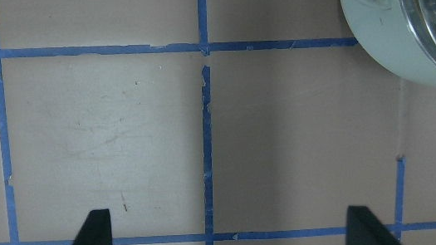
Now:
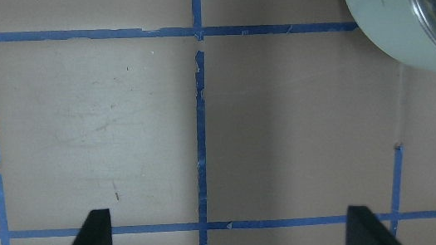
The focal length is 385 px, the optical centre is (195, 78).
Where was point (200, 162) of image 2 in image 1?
[206, 174]
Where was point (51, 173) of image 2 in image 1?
[62, 185]
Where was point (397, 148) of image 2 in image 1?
[399, 160]
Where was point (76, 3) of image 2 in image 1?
[87, 21]
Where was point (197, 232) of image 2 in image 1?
[203, 243]
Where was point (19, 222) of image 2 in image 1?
[30, 234]
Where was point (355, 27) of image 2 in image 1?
[356, 43]
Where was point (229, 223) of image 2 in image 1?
[235, 234]
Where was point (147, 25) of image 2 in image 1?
[155, 41]
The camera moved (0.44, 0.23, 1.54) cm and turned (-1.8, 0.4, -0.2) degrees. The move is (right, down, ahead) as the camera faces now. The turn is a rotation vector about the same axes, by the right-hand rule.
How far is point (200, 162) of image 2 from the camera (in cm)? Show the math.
Match in image 1: (206, 174)
Lens distortion: small
Corrected for the turn = (206, 174) rotated by (1.8, -0.4, 0.2) degrees = (203, 161)
Disparity in x = 203 − 200 = 3 px, too small to triangulate
Depth by eye ≈ 46.0 cm
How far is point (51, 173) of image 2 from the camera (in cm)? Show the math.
Match in image 1: (62, 185)
Lens distortion: small
Corrected for the turn = (62, 185) rotated by (1.8, -0.4, 0.2) degrees = (60, 172)
Disparity in x = 60 − 51 = 9 px, too small to triangulate
Depth by eye ≈ 45.6 cm
